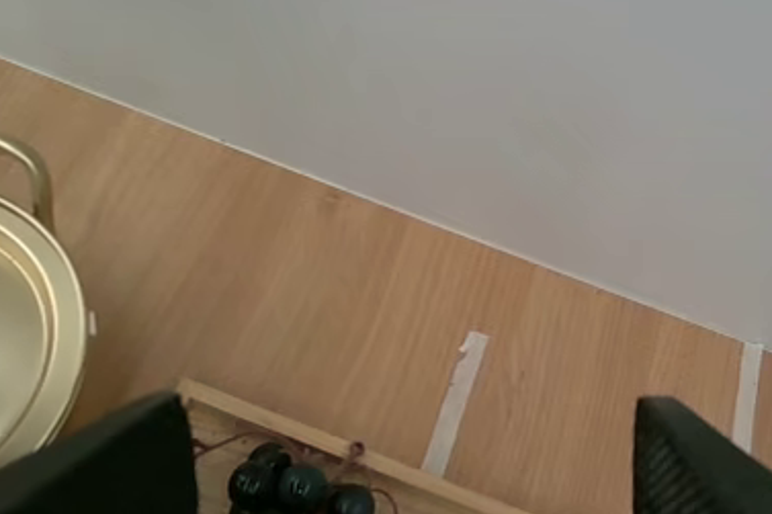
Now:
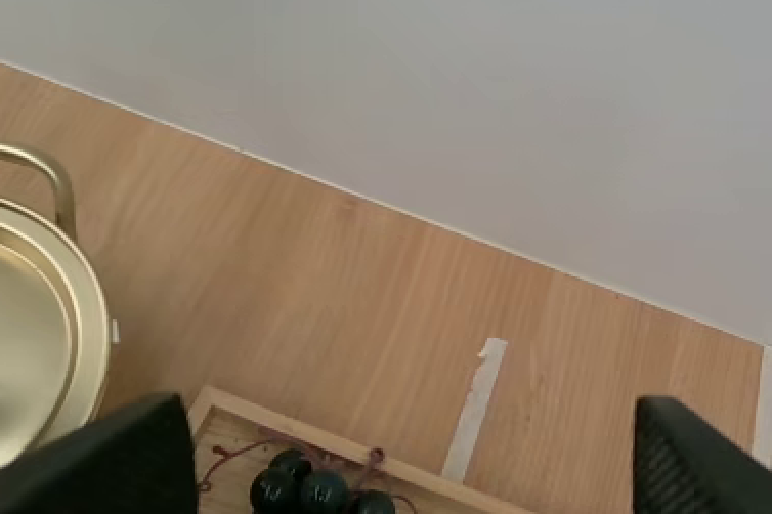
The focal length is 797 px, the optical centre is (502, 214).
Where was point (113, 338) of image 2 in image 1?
[90, 331]
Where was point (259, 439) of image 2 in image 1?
[237, 432]
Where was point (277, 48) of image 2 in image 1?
[259, 39]
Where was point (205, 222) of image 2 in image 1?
[185, 213]
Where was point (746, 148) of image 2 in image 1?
[728, 145]
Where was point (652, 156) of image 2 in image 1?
[634, 152]
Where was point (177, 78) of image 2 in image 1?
[157, 68]
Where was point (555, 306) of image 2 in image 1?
[537, 301]
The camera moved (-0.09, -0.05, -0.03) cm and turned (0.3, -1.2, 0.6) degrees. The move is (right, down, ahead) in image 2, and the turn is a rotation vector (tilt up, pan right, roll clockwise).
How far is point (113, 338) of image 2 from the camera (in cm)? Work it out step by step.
Match in image 1: (90, 331)
Lens distortion: small
With the camera's turn undone = (90, 331) rotated by (-0.3, 1.2, -0.6) degrees = (112, 338)
Parallax in x = 112 - 113 = -1 px, too small to triangulate
Estimated depth ≈ 34.2 cm
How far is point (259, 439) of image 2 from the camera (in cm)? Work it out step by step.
Match in image 1: (237, 432)
Lens distortion: small
With the camera's turn undone = (237, 432) rotated by (-0.3, 1.2, -0.6) degrees = (257, 438)
Parallax in x = 257 - 259 = -2 px, too small to triangulate
Estimated depth ≈ 39.1 cm
